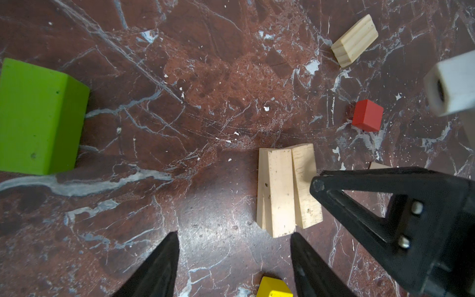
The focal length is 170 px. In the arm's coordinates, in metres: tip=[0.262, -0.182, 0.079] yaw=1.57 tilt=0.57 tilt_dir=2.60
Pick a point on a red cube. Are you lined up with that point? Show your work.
Red cube: at (368, 111)
Going straight down, the gripper lands at: (211, 204)
Error right in the picture ≈ 0.192 m
Error up in the picture ≈ 0.094 m
Picture right, in the arm's axes = (cos(yaw), sin(yaw)) = (cos(1.57), sin(1.57)) = (0.001, 1.000)
Picture up, in the arm's axes = (-sin(yaw), cos(yaw)) = (-1.000, 0.001)
Move = error right * picture right + error up * picture up = 0.192 * (0.001, 1.000) + 0.094 * (-1.000, 0.001) = (-0.094, 0.192) m
Goal = tip + move = (0.262, -0.182) + (-0.094, 0.192) = (0.168, 0.010) m
Distance to move = sqrt((-0.094)^2 + 0.192^2) = 0.214 m
Lined up (within 0.02 m)? 0.214 >= 0.02, so no
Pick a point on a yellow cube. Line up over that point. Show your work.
Yellow cube: at (273, 287)
Going straight down, the gripper lands at: (211, 204)
Error right in the picture ≈ 0.060 m
Error up in the picture ≈ -0.080 m
Picture right, in the arm's axes = (cos(yaw), sin(yaw)) = (cos(1.57), sin(1.57)) = (0.001, 1.000)
Picture up, in the arm's axes = (-sin(yaw), cos(yaw)) = (-1.000, 0.001)
Move = error right * picture right + error up * picture up = 0.060 * (0.001, 1.000) + (-0.080) * (-1.000, 0.001) = (0.080, 0.060) m
Goal = tip + move = (0.262, -0.182) + (0.080, 0.060) = (0.342, -0.122) m
Distance to move = sqrt(0.080^2 + 0.060^2) = 0.100 m
Lined up to begin with (within 0.02 m)? 0.100 >= 0.02, so no
